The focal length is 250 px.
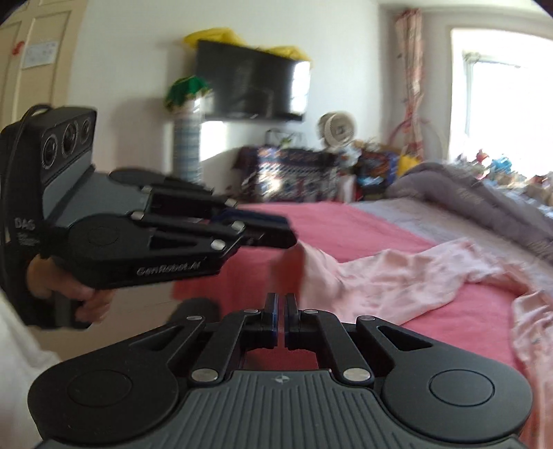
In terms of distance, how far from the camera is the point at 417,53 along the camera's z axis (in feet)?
6.661

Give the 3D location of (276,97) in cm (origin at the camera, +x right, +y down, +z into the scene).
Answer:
(-5.0, -101.0, 169.5)

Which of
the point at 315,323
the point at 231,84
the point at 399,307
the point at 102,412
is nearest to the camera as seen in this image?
the point at 102,412

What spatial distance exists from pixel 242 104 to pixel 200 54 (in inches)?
18.19

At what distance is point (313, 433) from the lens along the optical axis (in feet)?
0.123

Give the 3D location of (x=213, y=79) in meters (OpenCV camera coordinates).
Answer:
(-0.438, -0.979, 1.360)

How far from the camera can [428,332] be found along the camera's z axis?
1.030ft

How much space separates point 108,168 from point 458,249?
5.694 feet

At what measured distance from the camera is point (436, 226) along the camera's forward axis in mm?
868

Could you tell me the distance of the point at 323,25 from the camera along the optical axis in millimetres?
1719

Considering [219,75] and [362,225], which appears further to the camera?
[219,75]

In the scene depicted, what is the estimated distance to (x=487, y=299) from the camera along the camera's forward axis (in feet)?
1.320

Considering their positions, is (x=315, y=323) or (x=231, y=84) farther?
(x=231, y=84)

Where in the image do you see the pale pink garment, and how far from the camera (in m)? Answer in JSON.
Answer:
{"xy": [397, 276], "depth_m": 0.448}

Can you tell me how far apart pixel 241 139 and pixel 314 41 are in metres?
1.140

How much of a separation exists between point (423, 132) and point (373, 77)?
2.707ft

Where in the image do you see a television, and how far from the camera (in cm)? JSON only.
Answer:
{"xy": [252, 83], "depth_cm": 153.3}

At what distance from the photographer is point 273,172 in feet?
5.590

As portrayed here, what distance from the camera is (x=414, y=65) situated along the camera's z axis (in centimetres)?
212.4
